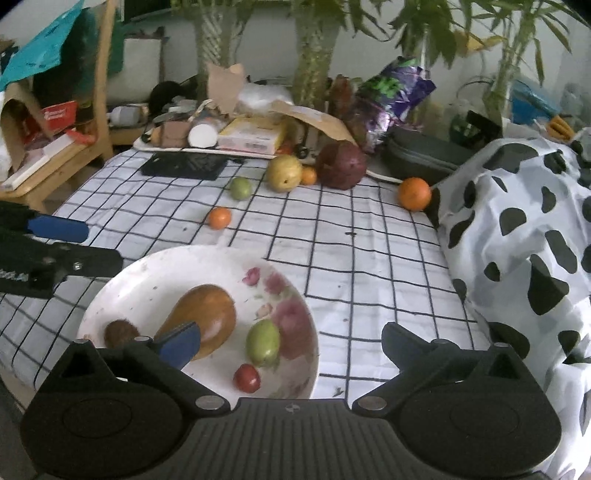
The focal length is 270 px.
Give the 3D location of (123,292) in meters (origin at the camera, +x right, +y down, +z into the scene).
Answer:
(-0.158, 0.033, 0.226)

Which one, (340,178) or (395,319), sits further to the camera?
(340,178)

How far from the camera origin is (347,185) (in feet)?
1.295

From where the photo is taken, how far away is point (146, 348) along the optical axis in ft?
0.264

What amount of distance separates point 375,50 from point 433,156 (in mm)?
736

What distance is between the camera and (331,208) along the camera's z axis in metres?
0.379

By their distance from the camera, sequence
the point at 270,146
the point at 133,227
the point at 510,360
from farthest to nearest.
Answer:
the point at 270,146 > the point at 133,227 > the point at 510,360

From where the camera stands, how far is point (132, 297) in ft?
0.760

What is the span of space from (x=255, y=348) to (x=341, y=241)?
0.592 ft

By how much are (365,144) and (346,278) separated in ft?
0.956

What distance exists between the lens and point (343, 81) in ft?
2.423

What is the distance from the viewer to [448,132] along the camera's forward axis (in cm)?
50.9

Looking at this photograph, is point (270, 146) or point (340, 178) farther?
point (270, 146)

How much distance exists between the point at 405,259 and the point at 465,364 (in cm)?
26.4

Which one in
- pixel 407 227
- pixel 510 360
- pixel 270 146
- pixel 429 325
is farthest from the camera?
pixel 270 146

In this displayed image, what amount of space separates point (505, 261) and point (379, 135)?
12.14 inches

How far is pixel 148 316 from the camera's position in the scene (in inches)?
9.01

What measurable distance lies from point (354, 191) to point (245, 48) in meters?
0.905

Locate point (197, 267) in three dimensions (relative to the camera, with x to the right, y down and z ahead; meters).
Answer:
(-0.091, 0.010, 0.260)

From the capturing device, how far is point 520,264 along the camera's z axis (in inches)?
9.46

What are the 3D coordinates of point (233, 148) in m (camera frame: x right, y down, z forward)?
(-0.106, -0.199, 0.473)

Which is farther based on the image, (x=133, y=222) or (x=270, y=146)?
(x=270, y=146)

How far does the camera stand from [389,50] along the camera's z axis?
0.773 metres
